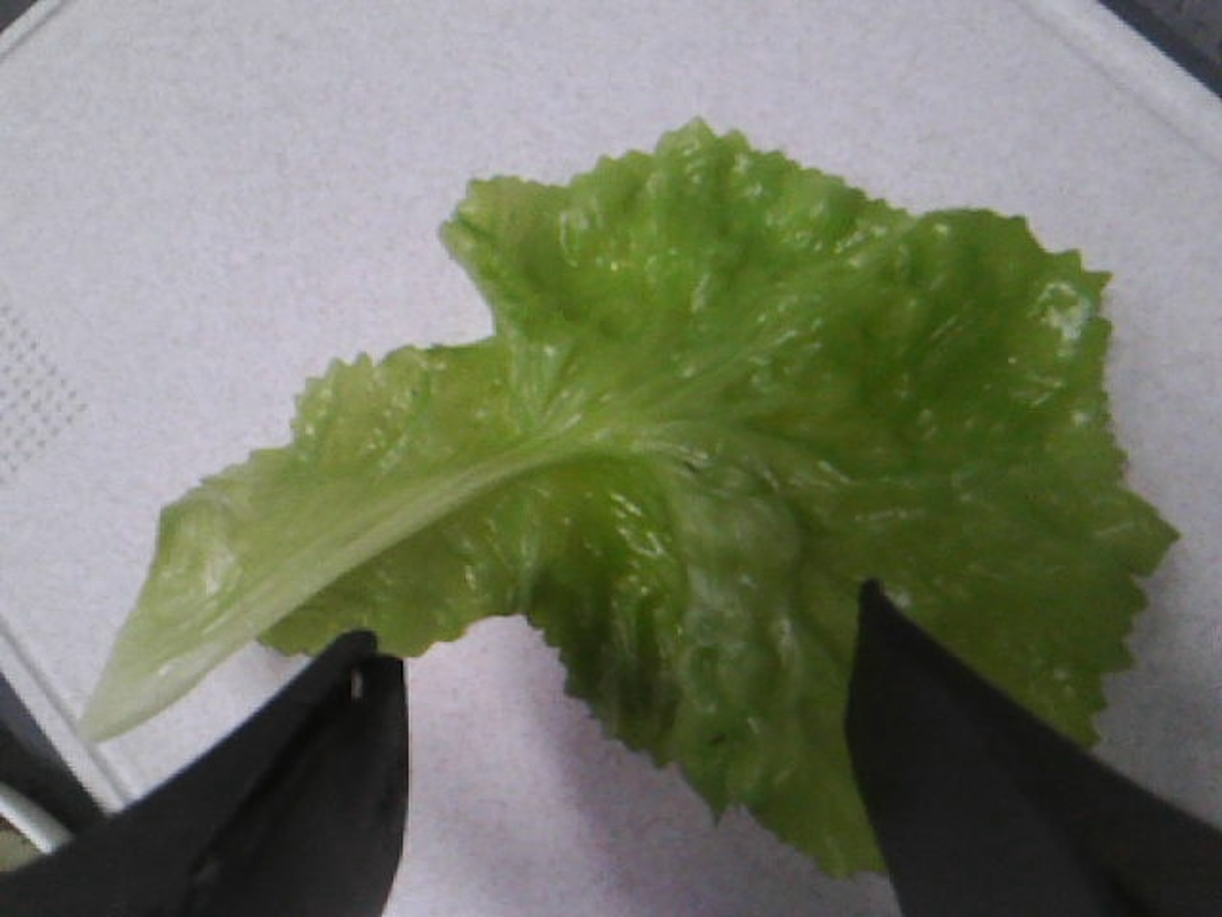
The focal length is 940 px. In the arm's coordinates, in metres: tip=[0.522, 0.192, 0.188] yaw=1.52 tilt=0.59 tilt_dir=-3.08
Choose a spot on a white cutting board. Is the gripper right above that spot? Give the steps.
White cutting board: at (231, 176)
Where the gripper would land: (647, 684)
Error right in the image ~ -0.083 m
Error up in the image ~ 0.102 m
Image right, in the arm's axes = (cos(yaw), sin(yaw)) = (cos(1.52), sin(1.52)) = (0.051, 0.999)
Image up, in the arm's axes = (-sin(yaw), cos(yaw)) = (-0.999, 0.051)
Move = error right * image right + error up * image up = -0.083 * (0.051, 0.999) + 0.102 * (-0.999, 0.051) = (-0.106, -0.078) m
Goal = tip + move = (0.522, 0.192) + (-0.106, -0.078) = (0.416, 0.114) m
Distance to move = sqrt((-0.106)**2 + (-0.078)**2) = 0.132 m
Lined up (within 0.02 m)? 0.132 >= 0.02, so no
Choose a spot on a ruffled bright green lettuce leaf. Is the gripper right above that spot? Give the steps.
Ruffled bright green lettuce leaf: at (760, 390)
Where the gripper would land: (647, 684)
Error right in the image ~ 0.021 m
Error up in the image ~ 0.047 m
Image right, in the arm's axes = (cos(yaw), sin(yaw)) = (cos(1.52), sin(1.52)) = (0.051, 0.999)
Image up, in the arm's axes = (-sin(yaw), cos(yaw)) = (-0.999, 0.051)
Move = error right * image right + error up * image up = 0.021 * (0.051, 0.999) + 0.047 * (-0.999, 0.051) = (-0.046, 0.023) m
Goal = tip + move = (0.522, 0.192) + (-0.046, 0.023) = (0.476, 0.215) m
Distance to move = sqrt((-0.046)**2 + 0.023**2) = 0.051 m
Lined up (within 0.02 m)? 0.051 >= 0.02, so no
